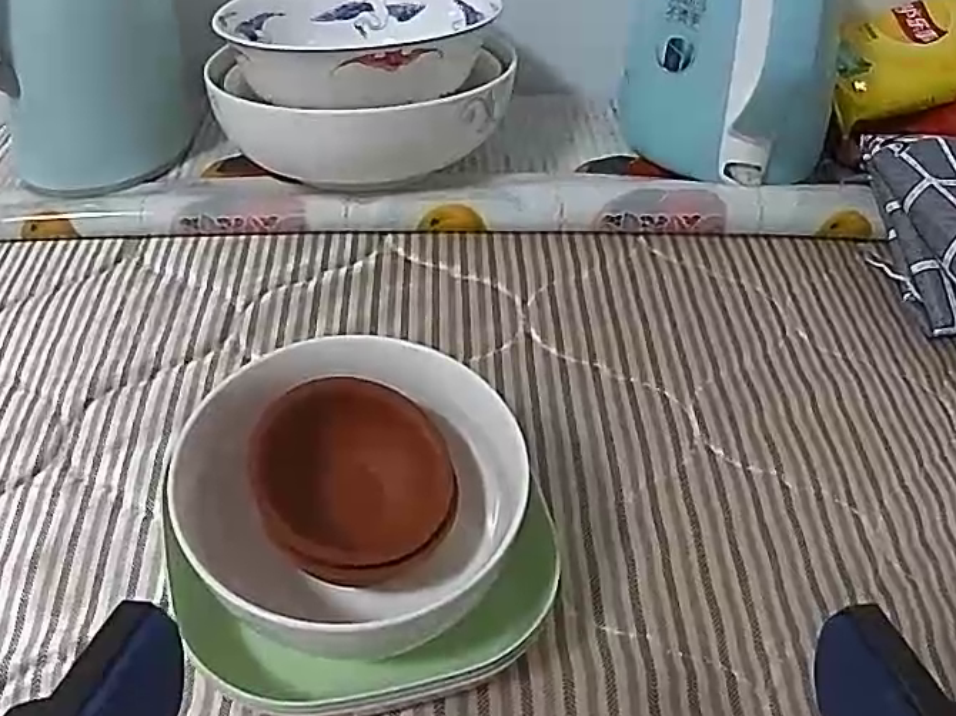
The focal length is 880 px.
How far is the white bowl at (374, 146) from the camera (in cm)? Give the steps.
Physical size ≈ 16.7 cm
Opposite edges: (217, 121), (505, 110)
Size in pixels = sqrt((505 - 217)^2 + (121 - 110)^2) = 288 px
Distance = focal length * physical size / size in pixels = 880 * 16.7 / 288 = 51.0 cm
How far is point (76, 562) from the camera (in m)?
0.334
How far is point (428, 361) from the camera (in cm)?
32.4
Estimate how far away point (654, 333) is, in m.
0.457
